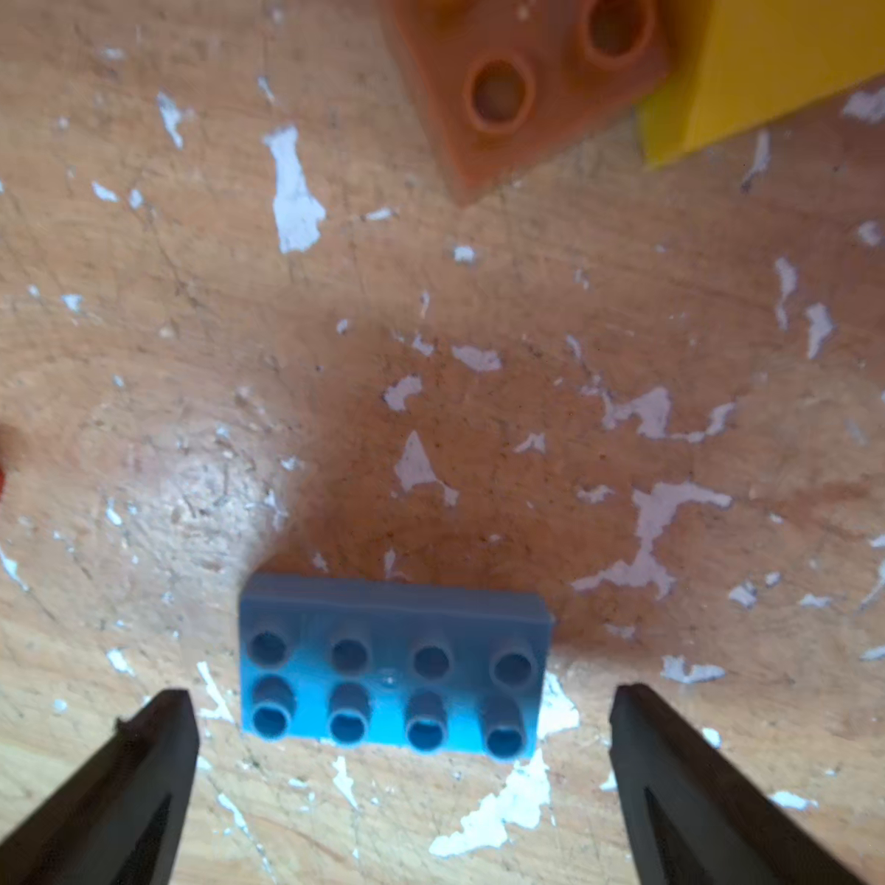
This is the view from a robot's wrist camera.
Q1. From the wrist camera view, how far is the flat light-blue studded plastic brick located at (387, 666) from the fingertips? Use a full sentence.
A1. From the end effector fingertips to the flat light-blue studded plastic brick located at (387, 666) it is 0.9 cm.

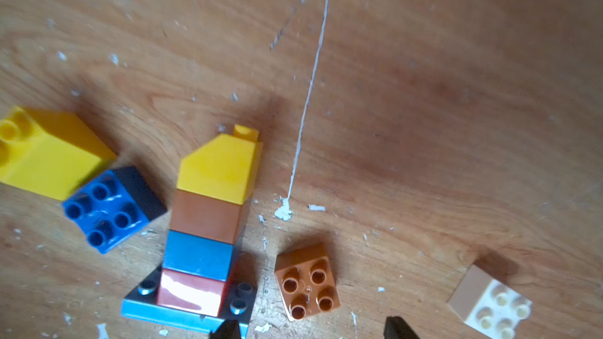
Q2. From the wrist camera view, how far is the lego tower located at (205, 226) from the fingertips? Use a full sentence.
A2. From the end effector fingertips to the lego tower located at (205, 226) it is 6.9 cm.

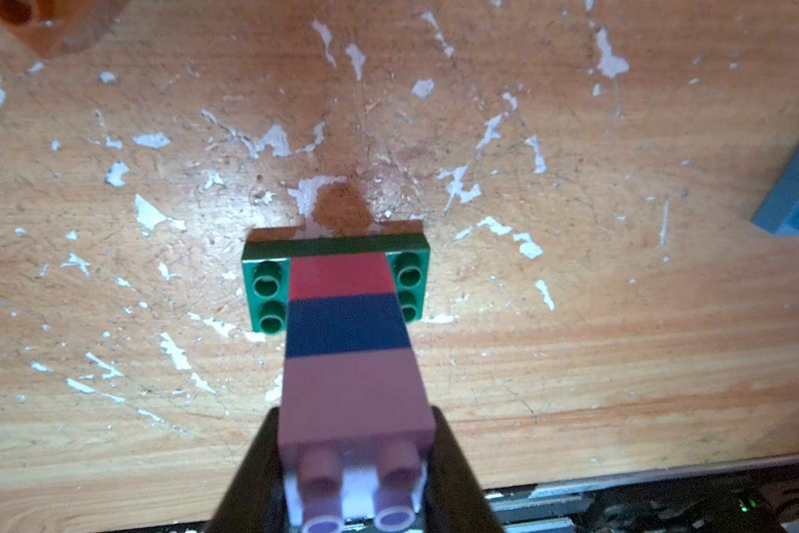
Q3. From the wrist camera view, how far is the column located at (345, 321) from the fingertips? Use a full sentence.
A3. From the end effector fingertips to the column located at (345, 321) it is 2.5 cm.

